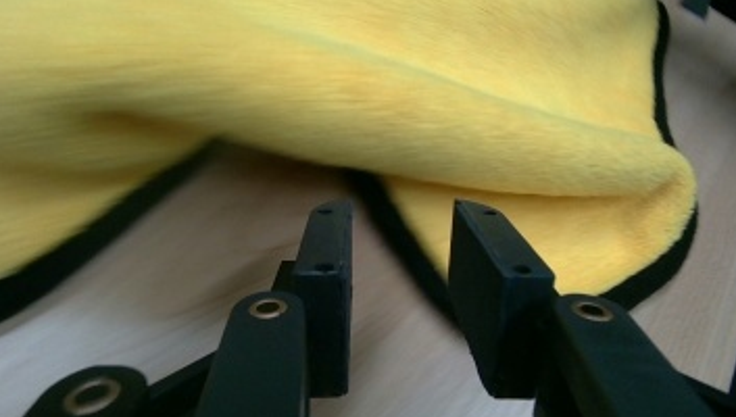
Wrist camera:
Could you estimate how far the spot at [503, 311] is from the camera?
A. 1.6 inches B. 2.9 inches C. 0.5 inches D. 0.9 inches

B.

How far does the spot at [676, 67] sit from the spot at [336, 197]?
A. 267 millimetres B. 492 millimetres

A.

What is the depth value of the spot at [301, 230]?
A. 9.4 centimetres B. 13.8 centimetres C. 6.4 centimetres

B.

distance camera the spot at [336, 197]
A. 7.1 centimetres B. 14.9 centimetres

B.

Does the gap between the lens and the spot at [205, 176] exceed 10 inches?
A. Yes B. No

B.

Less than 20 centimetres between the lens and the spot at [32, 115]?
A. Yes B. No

A.

